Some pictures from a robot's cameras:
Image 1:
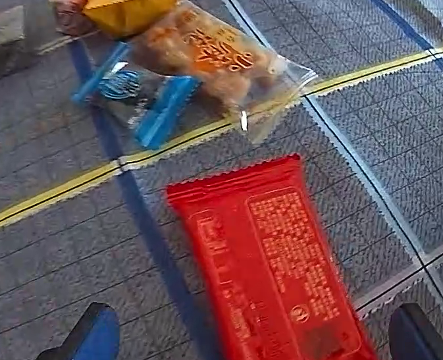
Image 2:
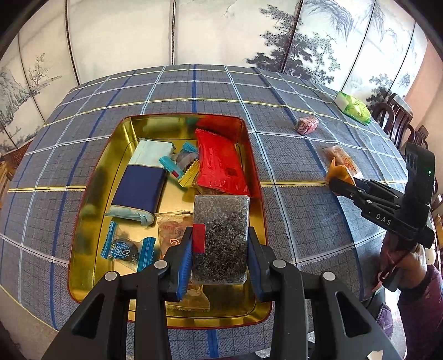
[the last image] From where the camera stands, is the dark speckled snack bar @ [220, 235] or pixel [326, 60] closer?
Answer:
the dark speckled snack bar @ [220, 235]
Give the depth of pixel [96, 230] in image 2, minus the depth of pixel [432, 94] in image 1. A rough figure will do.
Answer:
-67 millimeters
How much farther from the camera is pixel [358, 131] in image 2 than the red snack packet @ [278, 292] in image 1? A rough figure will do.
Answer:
224 millimeters
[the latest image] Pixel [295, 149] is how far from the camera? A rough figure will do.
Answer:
274 millimeters
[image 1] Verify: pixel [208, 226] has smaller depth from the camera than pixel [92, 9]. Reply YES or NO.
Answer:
YES
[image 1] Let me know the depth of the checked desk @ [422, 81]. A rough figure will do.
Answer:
225 millimeters
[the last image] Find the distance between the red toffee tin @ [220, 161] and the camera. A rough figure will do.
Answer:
193 millimeters
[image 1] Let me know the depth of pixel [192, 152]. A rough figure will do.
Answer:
197 millimeters
